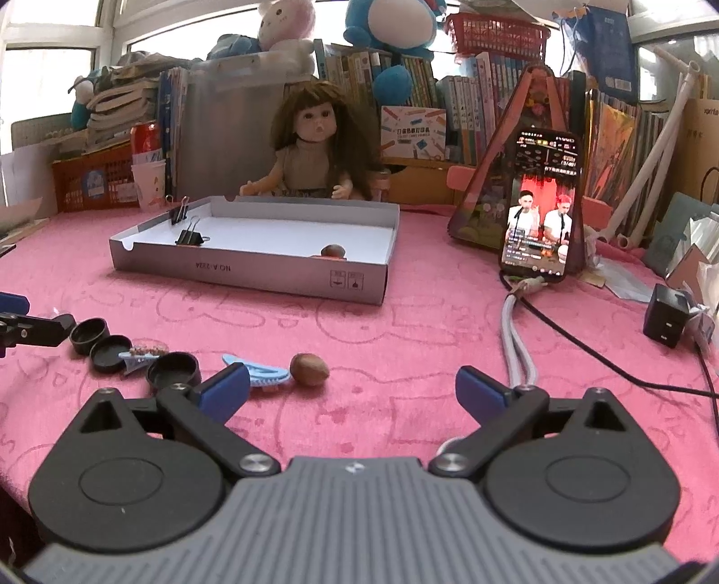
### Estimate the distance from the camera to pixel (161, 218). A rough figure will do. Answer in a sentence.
Its depth is about 0.38 m.

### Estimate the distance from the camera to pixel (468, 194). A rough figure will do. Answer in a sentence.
Its depth is about 0.39 m.

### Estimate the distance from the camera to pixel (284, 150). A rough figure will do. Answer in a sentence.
Its depth is about 0.52 m.

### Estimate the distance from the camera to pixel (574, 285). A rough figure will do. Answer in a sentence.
Its depth is about 0.32 m.

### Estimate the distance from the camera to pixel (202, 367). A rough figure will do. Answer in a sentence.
Its depth is about 0.19 m.

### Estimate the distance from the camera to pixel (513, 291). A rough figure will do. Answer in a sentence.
Its depth is about 0.26 m.

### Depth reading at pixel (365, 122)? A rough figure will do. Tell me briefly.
Roughly 0.50 m.

